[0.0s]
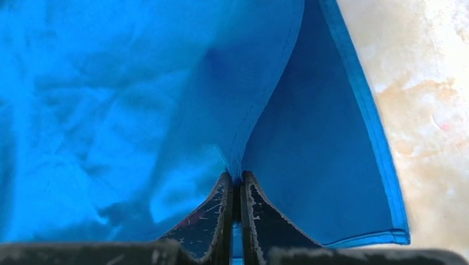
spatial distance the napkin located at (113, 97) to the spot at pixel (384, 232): 21 cm.
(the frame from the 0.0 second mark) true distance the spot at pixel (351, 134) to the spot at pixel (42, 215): 30 cm.
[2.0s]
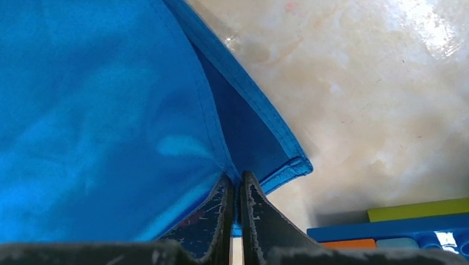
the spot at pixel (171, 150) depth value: 17 cm.
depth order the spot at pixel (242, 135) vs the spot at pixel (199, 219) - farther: The spot at pixel (242, 135).
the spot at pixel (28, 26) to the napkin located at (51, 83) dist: 3 cm.
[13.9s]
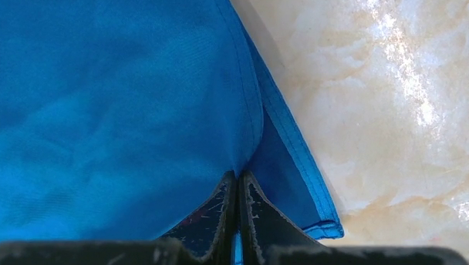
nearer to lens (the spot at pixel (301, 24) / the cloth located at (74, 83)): The spot at pixel (301, 24).
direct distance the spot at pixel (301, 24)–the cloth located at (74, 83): 11 cm.
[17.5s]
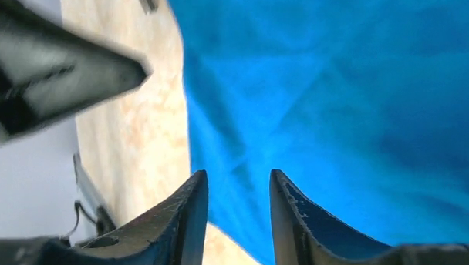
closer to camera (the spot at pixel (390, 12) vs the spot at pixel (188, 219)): The spot at pixel (188, 219).
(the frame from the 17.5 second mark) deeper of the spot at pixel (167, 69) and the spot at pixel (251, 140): The spot at pixel (167, 69).
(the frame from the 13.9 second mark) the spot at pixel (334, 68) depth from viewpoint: 13 cm.
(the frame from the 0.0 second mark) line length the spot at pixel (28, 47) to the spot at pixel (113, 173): 12 cm.
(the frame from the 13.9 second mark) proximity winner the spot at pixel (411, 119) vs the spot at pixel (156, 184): The spot at pixel (411, 119).
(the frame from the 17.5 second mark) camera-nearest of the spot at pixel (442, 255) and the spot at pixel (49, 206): The spot at pixel (442, 255).
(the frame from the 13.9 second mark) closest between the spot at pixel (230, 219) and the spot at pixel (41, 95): The spot at pixel (230, 219).
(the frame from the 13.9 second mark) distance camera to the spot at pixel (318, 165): 15 cm.
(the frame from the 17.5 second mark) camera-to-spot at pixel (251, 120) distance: 22 cm.
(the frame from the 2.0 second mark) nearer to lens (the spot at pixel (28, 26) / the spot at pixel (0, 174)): The spot at pixel (28, 26).
